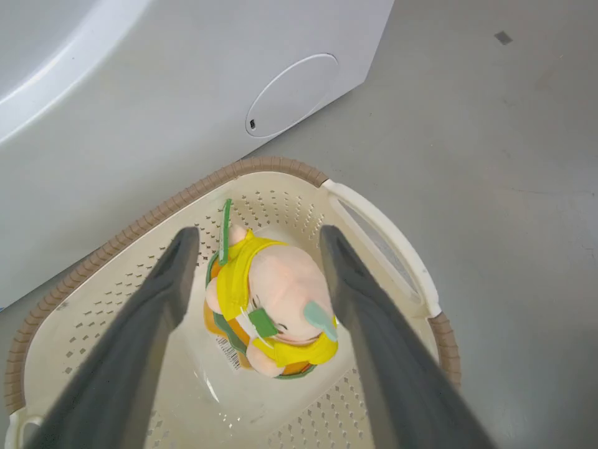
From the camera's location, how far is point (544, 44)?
1.424 feet

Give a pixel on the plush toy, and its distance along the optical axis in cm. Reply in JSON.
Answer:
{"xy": [270, 305], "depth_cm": 22.3}

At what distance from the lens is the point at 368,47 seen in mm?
311

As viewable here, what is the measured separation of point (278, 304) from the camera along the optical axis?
220 mm

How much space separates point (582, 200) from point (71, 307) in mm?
559

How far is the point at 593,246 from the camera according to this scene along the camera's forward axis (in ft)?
1.237

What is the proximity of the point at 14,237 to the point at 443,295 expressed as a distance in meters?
0.433

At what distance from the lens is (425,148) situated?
1.321 feet

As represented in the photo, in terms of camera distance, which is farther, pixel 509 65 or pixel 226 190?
pixel 509 65

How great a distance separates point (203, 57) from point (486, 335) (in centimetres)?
39.6

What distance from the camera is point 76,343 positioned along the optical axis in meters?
0.253

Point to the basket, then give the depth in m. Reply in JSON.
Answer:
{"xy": [244, 169], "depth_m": 0.230}

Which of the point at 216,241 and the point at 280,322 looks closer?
the point at 280,322

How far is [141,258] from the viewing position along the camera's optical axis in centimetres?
24.6

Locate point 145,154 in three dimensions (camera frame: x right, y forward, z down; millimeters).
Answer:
(-130, 242, -59)

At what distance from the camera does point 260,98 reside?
0.273 metres

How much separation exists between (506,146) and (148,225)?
16.93 inches

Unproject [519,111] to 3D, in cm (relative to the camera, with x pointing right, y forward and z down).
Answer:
(28.6, 41.3, -14.8)

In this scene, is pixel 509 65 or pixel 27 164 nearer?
pixel 27 164
